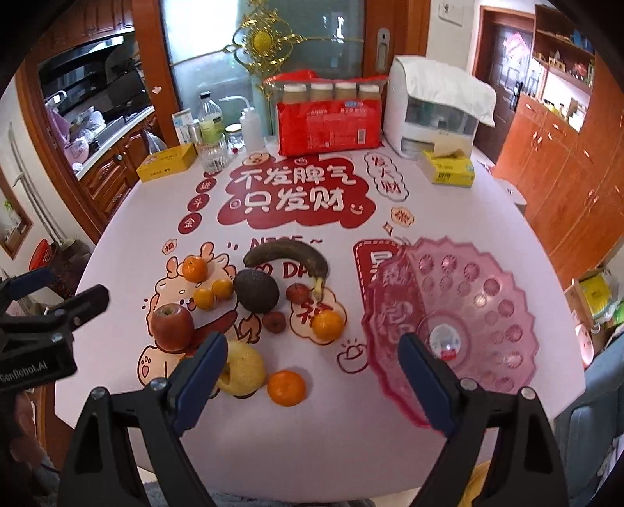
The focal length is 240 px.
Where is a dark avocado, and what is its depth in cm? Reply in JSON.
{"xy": [256, 290], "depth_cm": 30.2}
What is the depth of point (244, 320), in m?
0.33
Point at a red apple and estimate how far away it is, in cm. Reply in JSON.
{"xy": [172, 327], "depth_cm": 26.7}
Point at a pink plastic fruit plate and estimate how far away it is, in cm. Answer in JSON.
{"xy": [495, 308], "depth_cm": 28.6}
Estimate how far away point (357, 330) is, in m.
0.32
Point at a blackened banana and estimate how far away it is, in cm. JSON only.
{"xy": [287, 253], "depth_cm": 36.8}
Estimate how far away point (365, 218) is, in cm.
44.2
